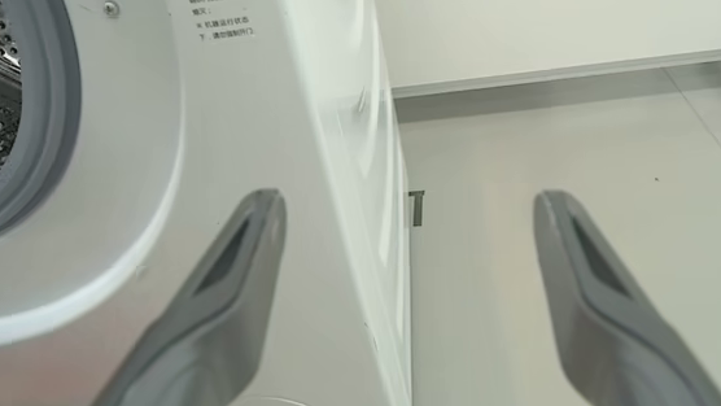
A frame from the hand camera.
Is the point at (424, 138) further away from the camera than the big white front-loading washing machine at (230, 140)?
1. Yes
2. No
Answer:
1. Yes
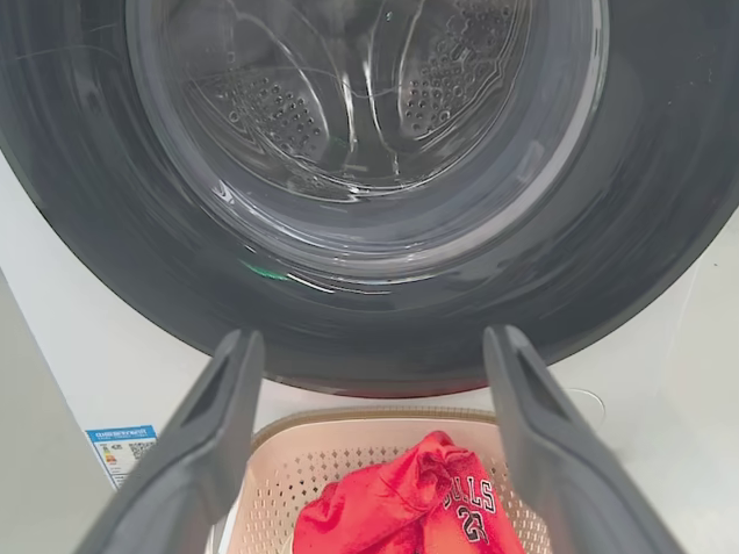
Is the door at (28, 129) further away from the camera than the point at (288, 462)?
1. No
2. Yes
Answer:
1. No
